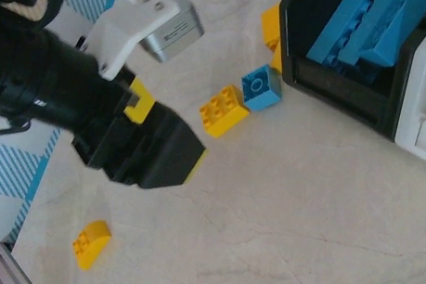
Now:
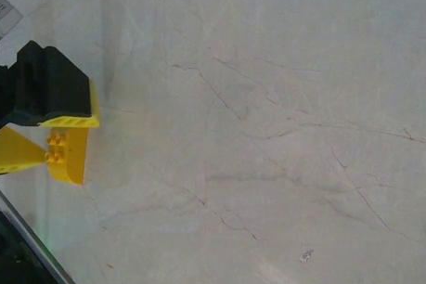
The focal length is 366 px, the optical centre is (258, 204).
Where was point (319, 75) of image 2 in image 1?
[268, 200]
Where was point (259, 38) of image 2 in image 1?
[231, 177]
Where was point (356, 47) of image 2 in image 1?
[289, 182]
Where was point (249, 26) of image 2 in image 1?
[224, 169]
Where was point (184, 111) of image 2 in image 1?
[182, 227]
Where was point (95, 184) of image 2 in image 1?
[115, 283]
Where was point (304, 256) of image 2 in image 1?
out of view
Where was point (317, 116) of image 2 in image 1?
[268, 227]
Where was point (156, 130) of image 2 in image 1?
[162, 240]
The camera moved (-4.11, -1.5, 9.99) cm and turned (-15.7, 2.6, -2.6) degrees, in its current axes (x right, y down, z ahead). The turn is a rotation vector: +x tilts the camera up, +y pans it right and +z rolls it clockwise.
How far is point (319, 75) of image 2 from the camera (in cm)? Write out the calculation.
In image 1: (268, 200)
Lens distortion: small
Corrected for the turn = (268, 200) rotated by (15.7, -2.6, 2.6) degrees = (254, 97)
Parallax in x = 254 − 319 = -65 px
Pixels from centre = 254 − 258 = -4 px
Depth = (focal length × move right − pixels from centre × move ahead) / parallax = (366 × (-4.11) − (-4) × 9.99) / (-65) = (-1504.26 − (-39.96)) / (-65) = -1464.3 / (-65) = 22.5 cm
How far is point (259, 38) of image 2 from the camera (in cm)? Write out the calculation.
In image 1: (231, 177)
Lens distortion: small
Corrected for the turn = (231, 177) rotated by (15.7, -2.6, 2.6) degrees = (216, 69)
Parallax in x = 216 − 259 = -43 px
Pixels from centre = 216 − 258 = -42 px
Depth = (focal length × move right − pixels from centre × move ahead) / parallax = (366 × (-4.11) − (-42) × 9.99) / (-43) = (-1504.26 − (-419.58)) / (-43) = -1084.68 / (-43) = 25.2 cm
